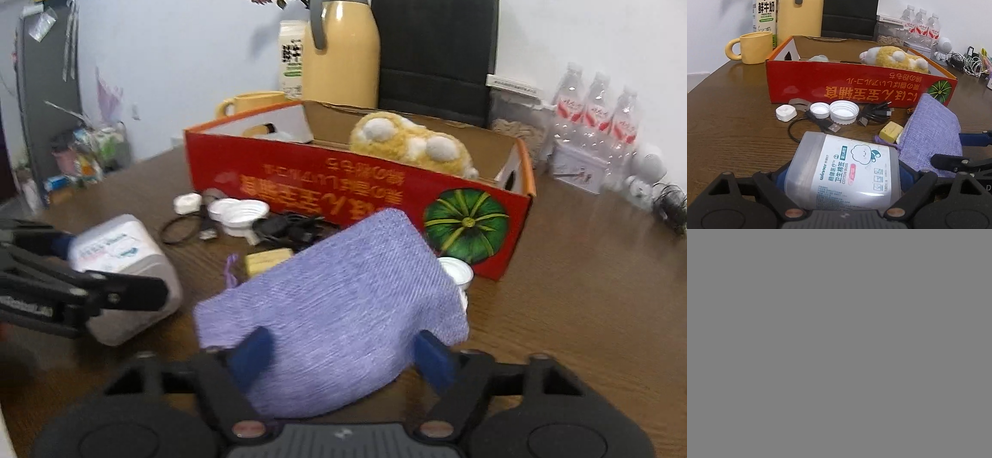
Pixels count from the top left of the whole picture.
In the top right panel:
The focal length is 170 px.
Query: Tell me how wide the yellow block @ x=891, y=130 is.
Result: 0.9 inches
Query: Give the depth of the yellow mug @ x=753, y=48 relative to the camera.
Result: 15.0 inches
Query: Of the table @ x=718, y=127 and the yellow plush toy @ x=895, y=59, which lies nearer to the camera?
Result: the table
